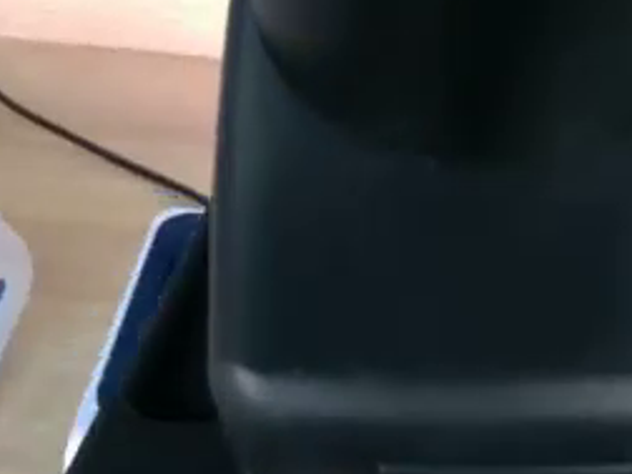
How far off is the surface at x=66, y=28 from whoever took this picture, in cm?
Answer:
approximately 58.5 cm
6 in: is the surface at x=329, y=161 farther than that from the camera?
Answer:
no
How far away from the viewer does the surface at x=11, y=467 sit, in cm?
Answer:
approximately 28.2 cm
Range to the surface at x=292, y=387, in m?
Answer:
approximately 0.054 m
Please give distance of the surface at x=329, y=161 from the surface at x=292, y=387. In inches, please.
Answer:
approximately 0.7 in
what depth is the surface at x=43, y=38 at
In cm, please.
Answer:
approximately 59.3 cm
